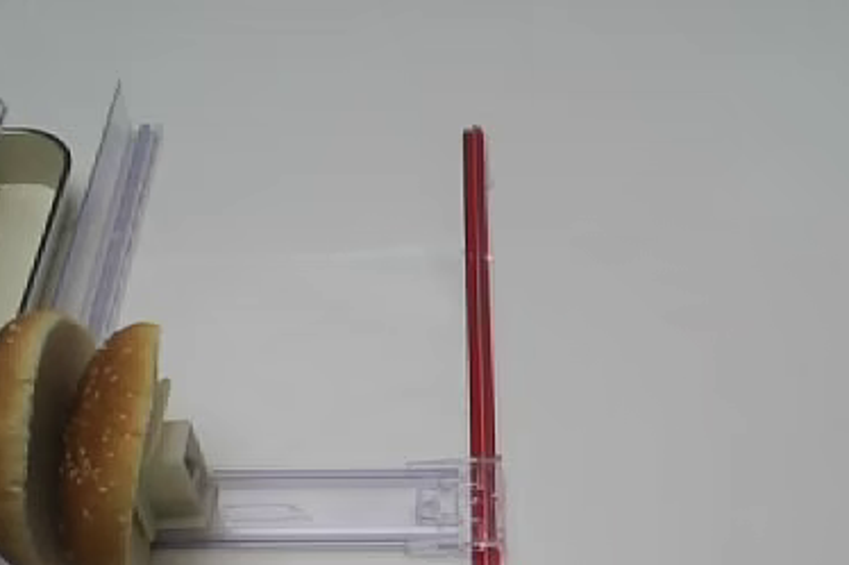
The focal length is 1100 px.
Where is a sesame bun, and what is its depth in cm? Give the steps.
Pixel: (37, 357)
Endpoints: (11, 564), (40, 312)
Span in pixels = sqrt((40 - 11)**2 + (564 - 312)**2) = 254 px
Physical span ~ 8.0 cm
Depth = focal length * physical span / span in pixels = 1100 * 8.0 / 254 = 34.6 cm
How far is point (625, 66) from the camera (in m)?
0.59
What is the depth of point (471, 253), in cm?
50.2
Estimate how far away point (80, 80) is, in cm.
58.9
